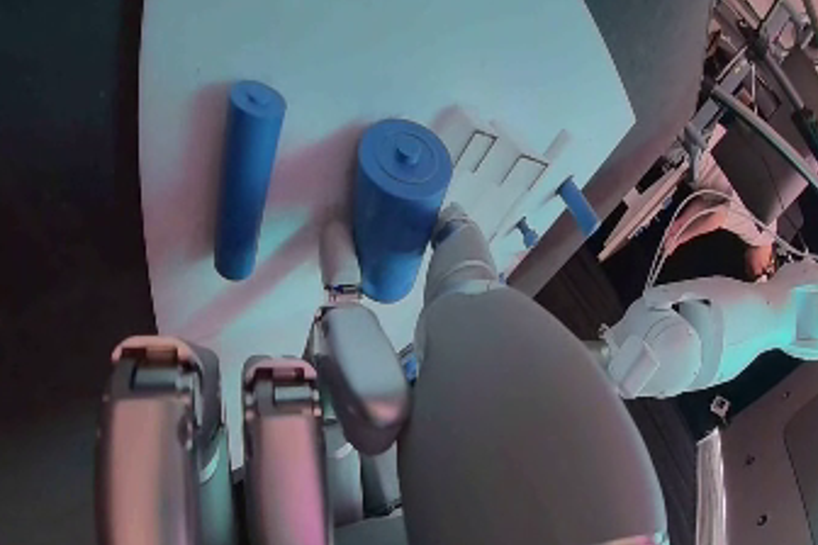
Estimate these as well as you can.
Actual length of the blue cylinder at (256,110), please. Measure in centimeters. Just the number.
4.9
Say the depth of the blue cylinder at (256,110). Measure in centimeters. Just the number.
6.5
